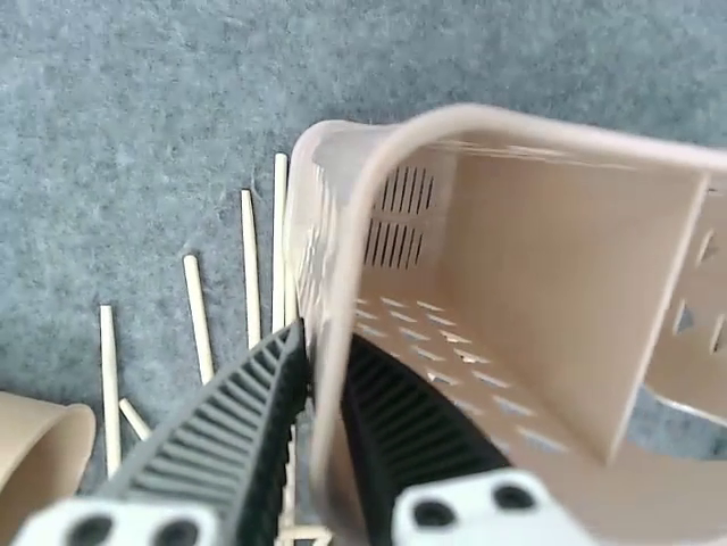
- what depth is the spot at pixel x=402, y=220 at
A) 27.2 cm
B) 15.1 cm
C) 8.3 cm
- A
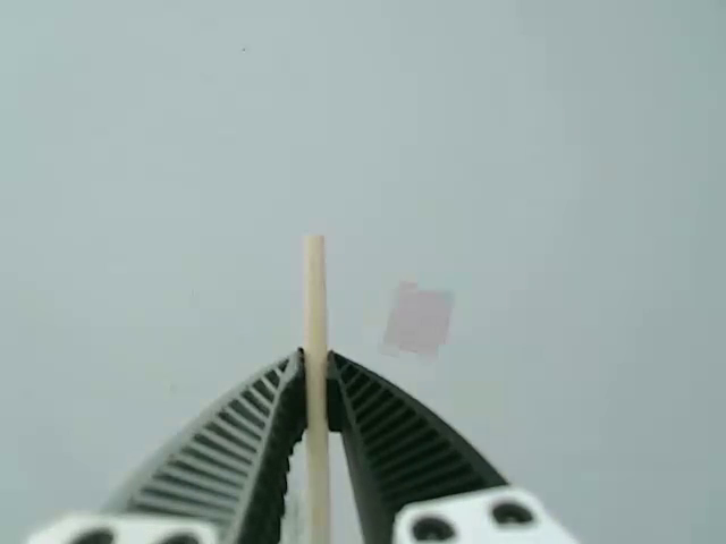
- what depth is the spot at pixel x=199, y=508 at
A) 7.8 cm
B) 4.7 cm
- A
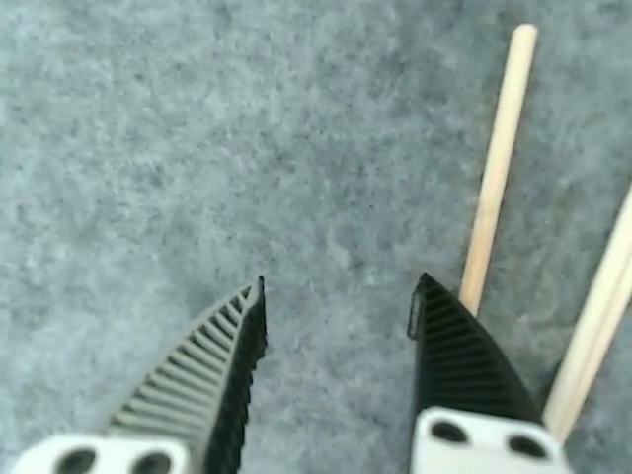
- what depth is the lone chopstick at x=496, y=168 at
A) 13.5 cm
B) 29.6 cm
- A
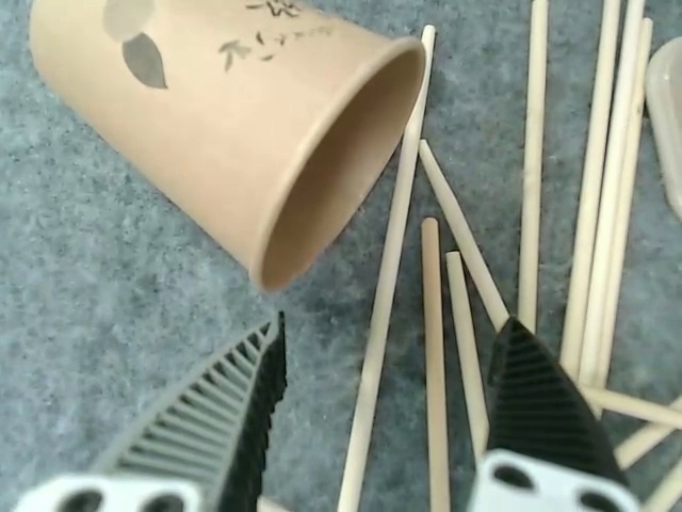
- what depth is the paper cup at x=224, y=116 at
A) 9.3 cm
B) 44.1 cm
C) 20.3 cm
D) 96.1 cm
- A
